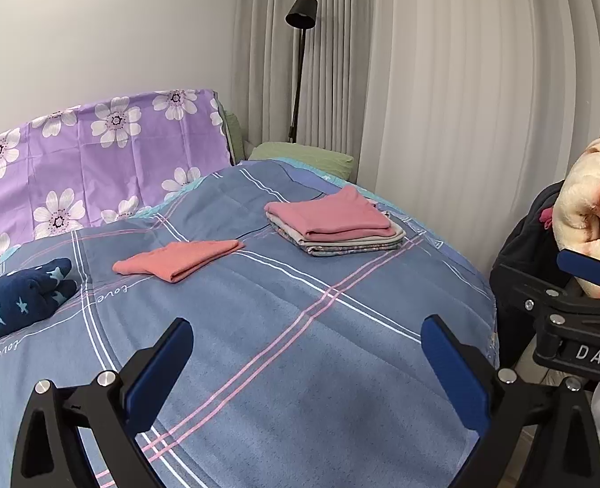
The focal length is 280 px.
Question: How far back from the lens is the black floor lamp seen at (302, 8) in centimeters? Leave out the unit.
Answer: 79.8

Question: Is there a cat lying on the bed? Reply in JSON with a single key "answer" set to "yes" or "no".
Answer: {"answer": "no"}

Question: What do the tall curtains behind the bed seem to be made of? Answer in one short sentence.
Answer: They seem to be made of fabric.

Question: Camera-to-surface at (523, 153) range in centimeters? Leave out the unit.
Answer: 68.5

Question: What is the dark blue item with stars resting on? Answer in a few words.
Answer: on the bed

